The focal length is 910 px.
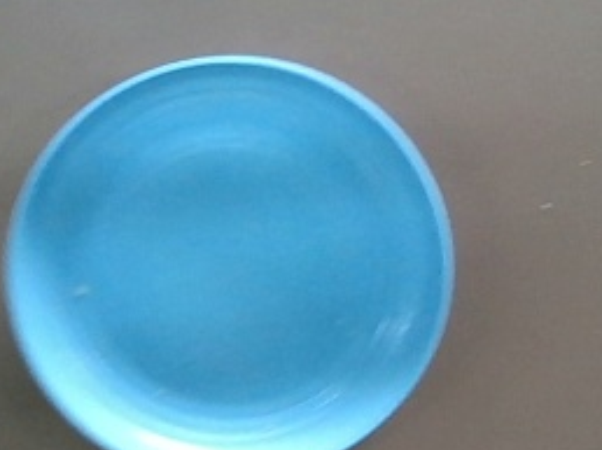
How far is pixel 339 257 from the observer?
42.6 centimetres

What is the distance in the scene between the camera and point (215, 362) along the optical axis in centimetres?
43.1

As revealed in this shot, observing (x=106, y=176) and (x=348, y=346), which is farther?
(x=348, y=346)

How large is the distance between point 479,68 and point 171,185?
0.152 metres

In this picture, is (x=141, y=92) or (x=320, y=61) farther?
(x=320, y=61)

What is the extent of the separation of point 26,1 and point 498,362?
283mm

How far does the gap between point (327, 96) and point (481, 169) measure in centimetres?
8.8

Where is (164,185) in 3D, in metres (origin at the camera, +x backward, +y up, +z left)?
(-0.411, 0.018, 0.063)

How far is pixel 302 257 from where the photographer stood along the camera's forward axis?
425 millimetres

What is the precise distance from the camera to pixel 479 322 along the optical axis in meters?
0.451

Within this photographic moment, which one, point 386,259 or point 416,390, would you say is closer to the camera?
point 386,259

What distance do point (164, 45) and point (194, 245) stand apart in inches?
3.63

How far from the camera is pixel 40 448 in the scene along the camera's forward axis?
43.7 centimetres

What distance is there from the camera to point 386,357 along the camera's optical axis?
1.409 feet

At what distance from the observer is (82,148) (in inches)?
15.46

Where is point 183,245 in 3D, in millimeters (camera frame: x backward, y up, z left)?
(-419, -10, 55)

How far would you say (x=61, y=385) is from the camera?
40.8 cm

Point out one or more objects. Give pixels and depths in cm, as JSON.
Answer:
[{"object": "blue plate", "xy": [229, 269], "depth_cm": 42.4}]
